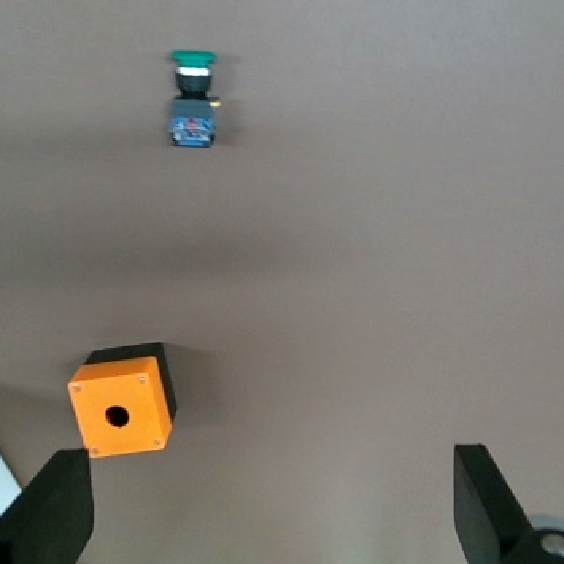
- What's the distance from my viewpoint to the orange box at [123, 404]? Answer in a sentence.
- Seen from the camera, the orange box at [123, 404] lies at a depth of 0.549 m.
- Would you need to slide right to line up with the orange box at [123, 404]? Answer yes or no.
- no
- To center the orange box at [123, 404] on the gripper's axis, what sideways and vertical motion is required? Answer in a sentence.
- Aligning the claw with the orange box at [123, 404] in the end effector's frame takes 0.156 m left and 0.139 m down.
